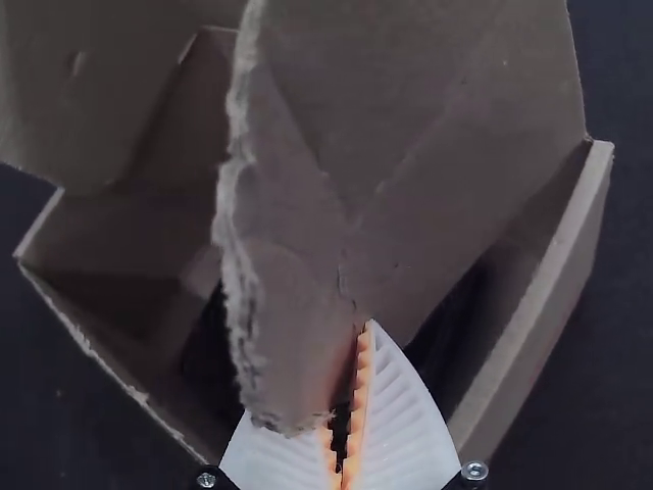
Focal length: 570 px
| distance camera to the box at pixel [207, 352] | 10 in |
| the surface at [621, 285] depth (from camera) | 8 in |
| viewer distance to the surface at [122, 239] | 9 in |
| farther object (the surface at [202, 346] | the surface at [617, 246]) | the surface at [202, 346] |
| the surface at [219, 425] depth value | 9 in |
